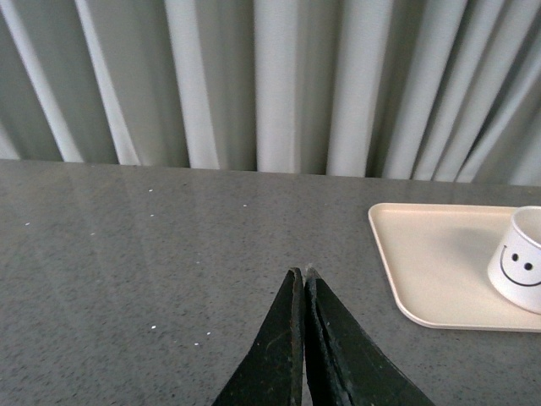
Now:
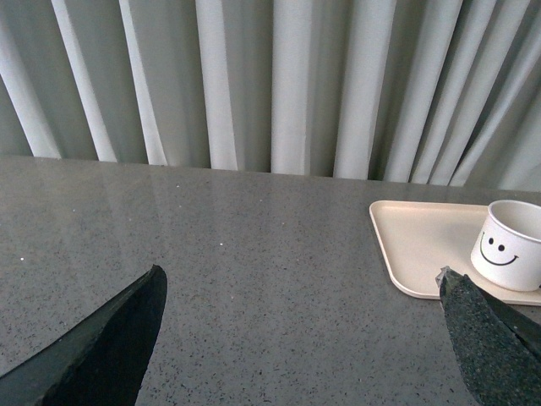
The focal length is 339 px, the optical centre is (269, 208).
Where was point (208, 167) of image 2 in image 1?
[186, 166]
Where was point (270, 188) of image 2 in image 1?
[256, 190]
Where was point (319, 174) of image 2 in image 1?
[310, 171]
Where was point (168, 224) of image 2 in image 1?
[137, 238]
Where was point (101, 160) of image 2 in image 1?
[64, 160]
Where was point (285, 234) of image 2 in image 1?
[272, 248]
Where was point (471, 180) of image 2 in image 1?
[479, 175]
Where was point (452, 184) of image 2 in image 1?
[459, 180]
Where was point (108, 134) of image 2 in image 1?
[70, 132]
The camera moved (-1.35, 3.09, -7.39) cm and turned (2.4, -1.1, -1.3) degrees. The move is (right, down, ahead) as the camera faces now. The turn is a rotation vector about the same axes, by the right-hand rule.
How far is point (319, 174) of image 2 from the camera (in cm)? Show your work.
Match in image 1: (310, 171)
Lens distortion: small
With the camera's turn undone = (310, 171) rotated by (-2.4, 1.1, 1.3) degrees = (317, 186)
Parallax in y = 186 - 174 = 12 px
Pixels from centre = 186 - 208 = -22 px
Depth = (focal length * move down - pixels from centre * move ahead) / parallax = (339 * 3.09 - (-22) * (-7.39)) / 12 = (1047.51 - 162.58) / 12 = 884.93 / 12 = 73.7 cm
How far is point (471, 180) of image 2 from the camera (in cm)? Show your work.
Match in image 1: (479, 175)
Lens distortion: small
With the camera's turn undone = (479, 175) rotated by (-2.4, 1.1, 1.3) degrees = (488, 194)
Parallax in x = 488 - 471 = 17 px
Pixels from centre = 488 - 269 = 219 px
Depth = (focal length * move right - pixels from centre * move ahead) / parallax = (339 * (-1.35) - 219 * (-7.39)) / 17 = (-457.65 - (-1618.41)) / 17 = 1160.76 / 17 = 68.3 cm
